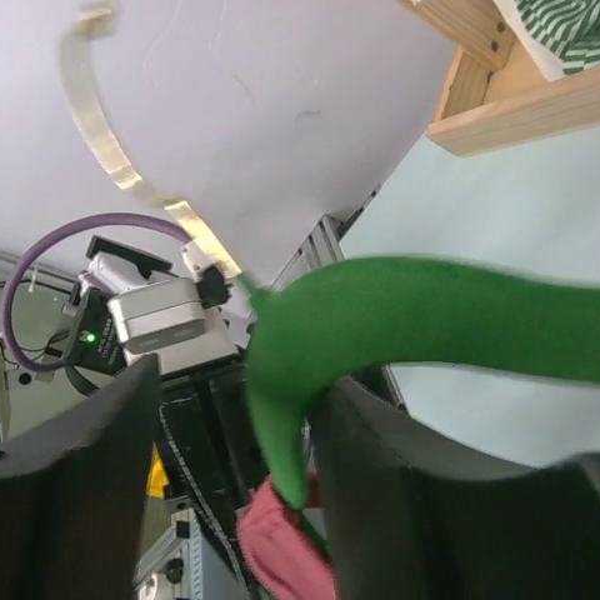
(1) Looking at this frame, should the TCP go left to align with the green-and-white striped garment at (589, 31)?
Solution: No.
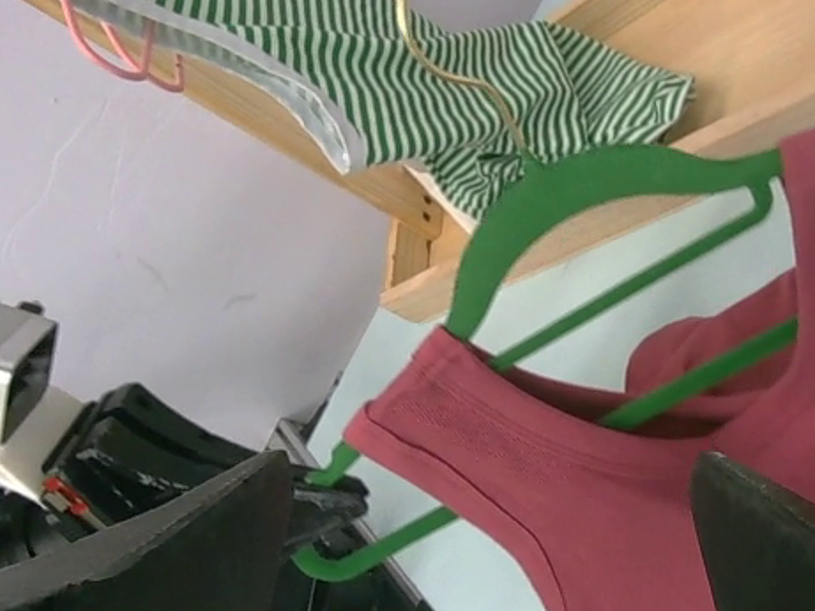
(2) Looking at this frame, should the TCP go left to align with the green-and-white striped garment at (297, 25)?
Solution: Yes.
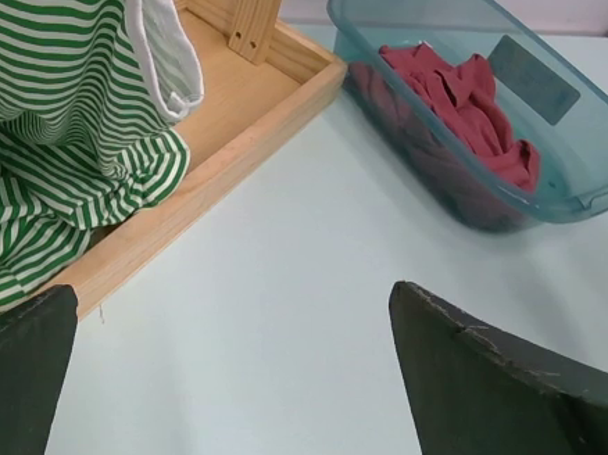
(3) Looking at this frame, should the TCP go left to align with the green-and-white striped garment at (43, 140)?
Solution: Yes.
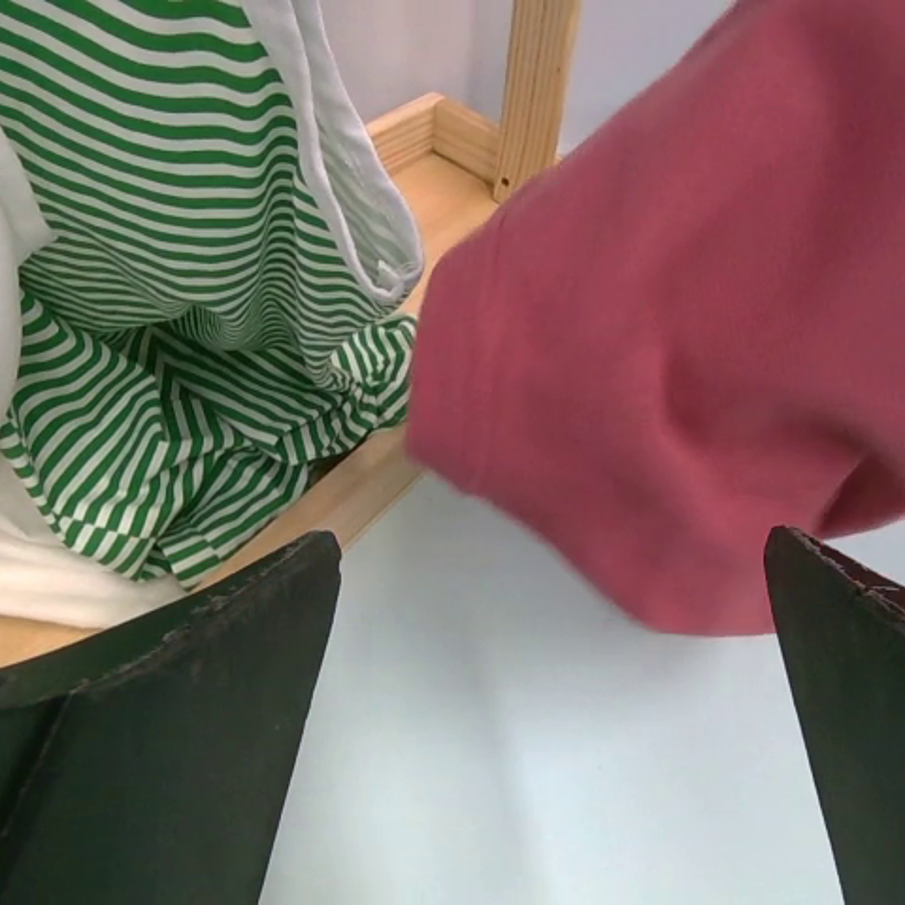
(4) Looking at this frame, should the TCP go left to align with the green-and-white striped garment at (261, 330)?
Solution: Yes.
